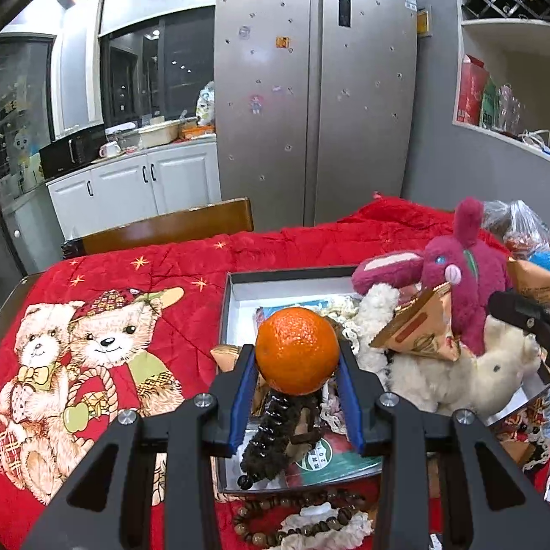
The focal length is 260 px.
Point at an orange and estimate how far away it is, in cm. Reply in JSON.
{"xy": [297, 344], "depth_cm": 10.0}
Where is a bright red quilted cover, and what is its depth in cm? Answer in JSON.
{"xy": [123, 300], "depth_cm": 28.6}
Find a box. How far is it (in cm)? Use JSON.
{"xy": [259, 289], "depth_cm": 28.1}
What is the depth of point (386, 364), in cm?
16.9
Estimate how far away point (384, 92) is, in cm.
88.3
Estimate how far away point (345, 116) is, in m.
0.950
